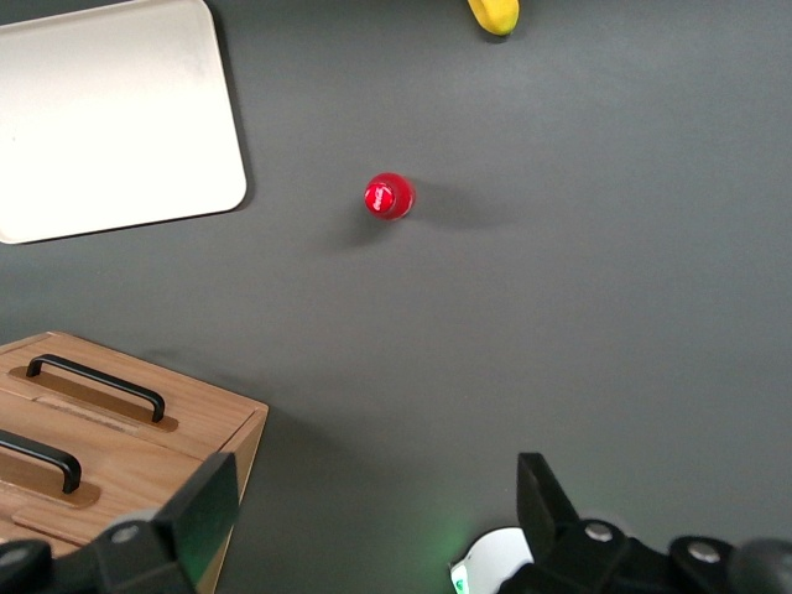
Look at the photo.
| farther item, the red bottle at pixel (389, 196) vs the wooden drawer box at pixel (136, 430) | The wooden drawer box. |
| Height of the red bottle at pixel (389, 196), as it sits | 16.3 centimeters. |
